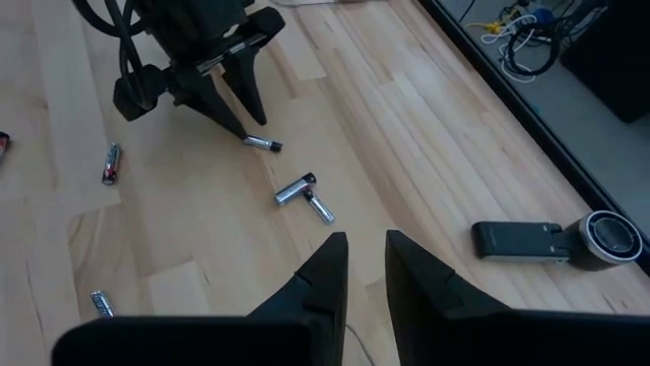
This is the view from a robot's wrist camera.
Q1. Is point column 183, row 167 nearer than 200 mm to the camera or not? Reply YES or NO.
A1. NO

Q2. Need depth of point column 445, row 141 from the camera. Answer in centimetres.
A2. 44.0 cm

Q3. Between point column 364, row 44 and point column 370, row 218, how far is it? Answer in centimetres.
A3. 28.8 cm

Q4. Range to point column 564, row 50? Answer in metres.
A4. 2.115 m

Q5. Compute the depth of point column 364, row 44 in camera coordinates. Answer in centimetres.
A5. 50.3 cm

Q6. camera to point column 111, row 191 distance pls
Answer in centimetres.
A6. 31.6 cm

